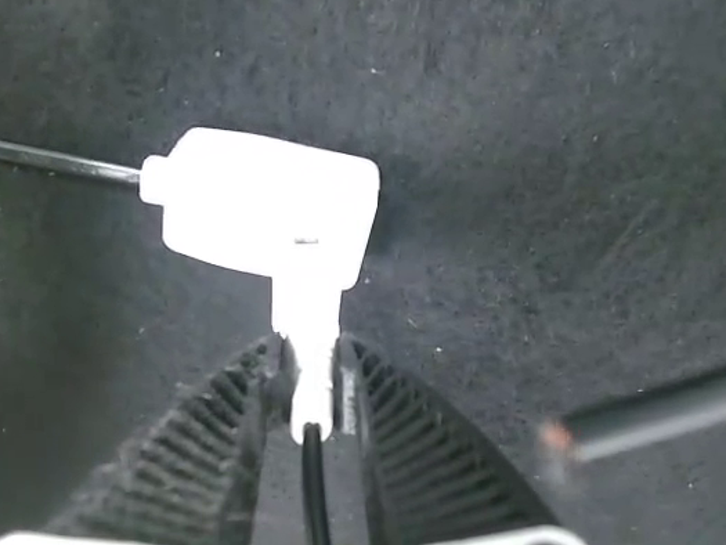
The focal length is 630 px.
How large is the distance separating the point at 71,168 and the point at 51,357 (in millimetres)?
62

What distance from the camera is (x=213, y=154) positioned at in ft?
0.454

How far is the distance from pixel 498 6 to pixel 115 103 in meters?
0.092

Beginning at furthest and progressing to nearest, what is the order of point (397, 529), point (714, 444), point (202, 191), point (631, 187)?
1. point (714, 444)
2. point (631, 187)
3. point (202, 191)
4. point (397, 529)

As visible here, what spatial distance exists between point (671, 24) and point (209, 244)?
11.3cm

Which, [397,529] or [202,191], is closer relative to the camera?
[397,529]

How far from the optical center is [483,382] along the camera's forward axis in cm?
18.6

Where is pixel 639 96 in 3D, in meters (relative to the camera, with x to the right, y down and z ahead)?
(0.064, -0.041, 0.147)

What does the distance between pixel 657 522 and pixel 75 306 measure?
0.643 feet

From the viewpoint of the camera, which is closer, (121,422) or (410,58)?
(410,58)

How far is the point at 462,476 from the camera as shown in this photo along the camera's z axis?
0.092 meters

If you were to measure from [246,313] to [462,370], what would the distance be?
0.065 m

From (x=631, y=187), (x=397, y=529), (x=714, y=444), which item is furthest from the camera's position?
(x=714, y=444)

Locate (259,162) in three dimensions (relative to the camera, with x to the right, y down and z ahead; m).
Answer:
(-0.023, -0.024, 0.137)

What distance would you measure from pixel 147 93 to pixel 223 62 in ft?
0.067

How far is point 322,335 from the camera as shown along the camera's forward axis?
0.437ft

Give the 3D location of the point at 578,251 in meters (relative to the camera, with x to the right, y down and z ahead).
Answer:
(0.056, -0.006, 0.165)

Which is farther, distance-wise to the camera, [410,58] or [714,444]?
[714,444]

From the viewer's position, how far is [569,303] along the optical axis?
0.173m

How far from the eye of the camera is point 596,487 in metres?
0.204

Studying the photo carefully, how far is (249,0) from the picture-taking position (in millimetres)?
140

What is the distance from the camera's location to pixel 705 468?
0.199m

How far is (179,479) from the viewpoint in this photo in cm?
9.0
